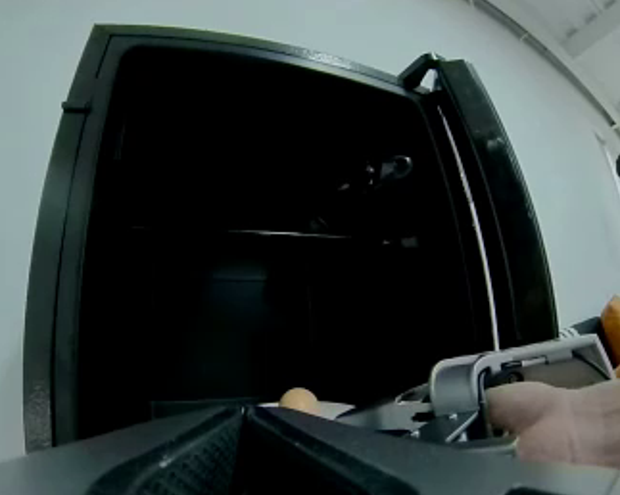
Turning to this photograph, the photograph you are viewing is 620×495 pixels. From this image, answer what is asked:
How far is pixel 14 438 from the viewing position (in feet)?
0.971

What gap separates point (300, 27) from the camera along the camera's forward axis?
2.471 feet

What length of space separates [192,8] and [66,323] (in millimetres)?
890

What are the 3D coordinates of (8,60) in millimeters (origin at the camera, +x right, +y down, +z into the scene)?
(-711, -502, 413)

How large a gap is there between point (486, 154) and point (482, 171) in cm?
2.1

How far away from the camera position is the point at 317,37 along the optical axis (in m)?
0.766

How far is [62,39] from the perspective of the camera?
48.0 centimetres

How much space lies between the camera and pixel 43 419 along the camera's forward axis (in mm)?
109

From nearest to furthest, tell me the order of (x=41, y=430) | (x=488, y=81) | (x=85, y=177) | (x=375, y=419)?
1. (x=41, y=430)
2. (x=85, y=177)
3. (x=375, y=419)
4. (x=488, y=81)

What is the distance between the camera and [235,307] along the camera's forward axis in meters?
0.498

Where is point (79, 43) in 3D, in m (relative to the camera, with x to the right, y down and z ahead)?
(-0.536, -0.533, 0.497)

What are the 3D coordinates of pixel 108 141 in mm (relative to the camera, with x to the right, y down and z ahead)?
(-158, -91, 191)

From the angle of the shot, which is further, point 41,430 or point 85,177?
point 85,177

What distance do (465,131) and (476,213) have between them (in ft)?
0.305

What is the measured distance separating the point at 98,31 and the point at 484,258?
44.7 cm

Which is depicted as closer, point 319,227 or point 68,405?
point 68,405

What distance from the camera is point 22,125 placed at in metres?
0.417

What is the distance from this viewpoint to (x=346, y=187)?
42.1cm

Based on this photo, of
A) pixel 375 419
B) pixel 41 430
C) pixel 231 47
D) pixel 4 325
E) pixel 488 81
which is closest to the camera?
pixel 41 430

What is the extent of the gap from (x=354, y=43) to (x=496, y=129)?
725 millimetres

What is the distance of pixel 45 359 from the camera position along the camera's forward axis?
12.0 centimetres

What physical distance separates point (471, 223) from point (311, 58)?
0.809ft
